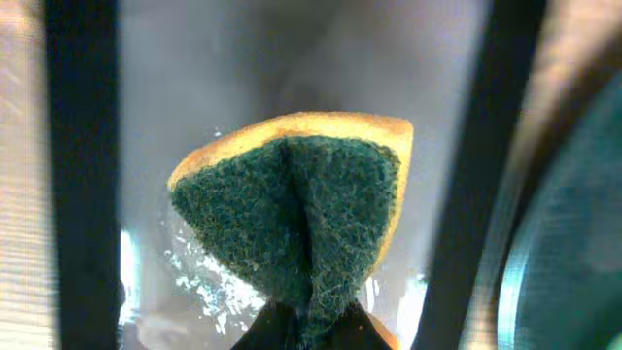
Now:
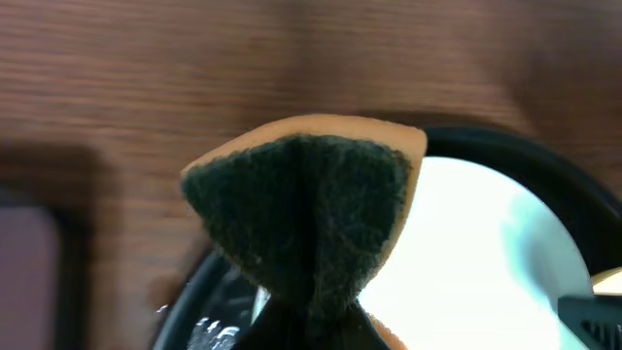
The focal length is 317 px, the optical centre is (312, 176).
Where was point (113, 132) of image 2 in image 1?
out of view
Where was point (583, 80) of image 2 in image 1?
out of view
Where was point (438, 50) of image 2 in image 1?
out of view
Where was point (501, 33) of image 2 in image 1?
out of view
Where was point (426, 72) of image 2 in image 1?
out of view
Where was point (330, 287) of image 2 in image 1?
on the gripper
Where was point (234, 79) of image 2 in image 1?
out of view
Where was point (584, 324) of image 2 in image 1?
moved
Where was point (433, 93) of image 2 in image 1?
out of view
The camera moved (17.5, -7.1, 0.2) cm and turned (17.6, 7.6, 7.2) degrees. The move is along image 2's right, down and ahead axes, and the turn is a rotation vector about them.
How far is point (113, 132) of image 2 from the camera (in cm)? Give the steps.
In image 1: out of view, so can't triangulate
Depth ≈ 18.1 cm
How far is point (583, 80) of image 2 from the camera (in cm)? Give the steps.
In image 1: out of view, so can't triangulate
Depth ≈ 24.7 cm
